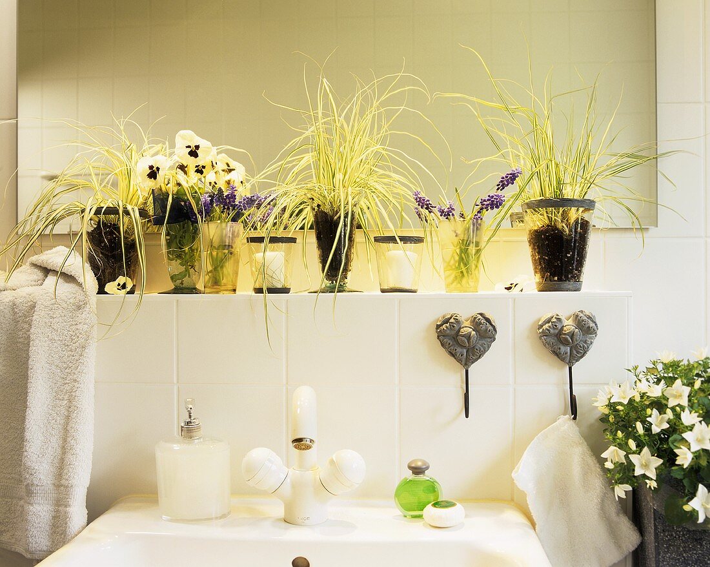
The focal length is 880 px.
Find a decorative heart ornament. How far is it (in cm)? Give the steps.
Position in the image: (568, 335)
Edges: (539, 335), (596, 334)
Apparent size = √((596 − 539)² + (335 − 334)²) = 57 px
Real size ≈ 8.0 cm
Distance = focal length × real size / apparent size = 880 × 8.0 / 57 = 123.5 cm
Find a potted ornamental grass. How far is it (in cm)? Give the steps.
Position in the image: (558, 171)
Edges: (473, 50), (579, 288)
Apparent size = √((579 − 473)² + (288 − 50)²) = 261 px
Real size ≈ 41.0 cm
Distance = focal length × real size / apparent size = 880 × 41.0 / 261 = 138.2 cm
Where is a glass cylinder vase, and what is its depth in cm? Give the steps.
Position in the image: (558, 241)
Edges: (558, 199), (558, 290)
Apparent size = 290 − 199 = 91 px
Real size ≈ 13.5 cm
Distance = focal length × real size / apparent size = 880 × 13.5 / 91 = 130.5 cm
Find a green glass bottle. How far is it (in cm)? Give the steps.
Position in the image: (417, 490)
Edges: (408, 517), (425, 461)
Apparent size = √((425 − 408)² + (517 − 461)²) = 59 px
Real size ≈ 8.3 cm
Distance = focal length × real size / apparent size = 880 × 8.3 / 59 = 123.8 cm
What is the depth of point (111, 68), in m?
1.460
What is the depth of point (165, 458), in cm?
123.4
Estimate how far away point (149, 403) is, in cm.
132.2
